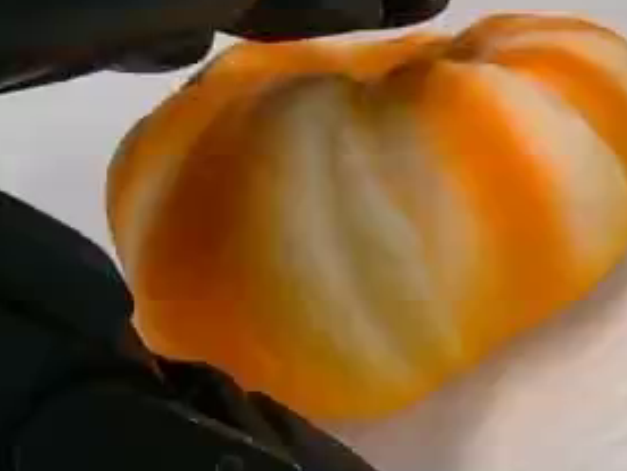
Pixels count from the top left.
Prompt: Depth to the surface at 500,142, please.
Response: 14.3 cm

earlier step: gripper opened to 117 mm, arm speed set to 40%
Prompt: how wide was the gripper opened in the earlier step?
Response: it was opened to 117 mm.

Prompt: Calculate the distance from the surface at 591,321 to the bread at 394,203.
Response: 4.8 cm

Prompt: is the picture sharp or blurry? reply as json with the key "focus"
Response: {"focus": "blurry"}

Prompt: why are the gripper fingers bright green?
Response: they aren't green, the gripper fingers are black.

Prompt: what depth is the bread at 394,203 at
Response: 14.0 cm

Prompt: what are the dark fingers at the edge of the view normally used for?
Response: gripping and holding things

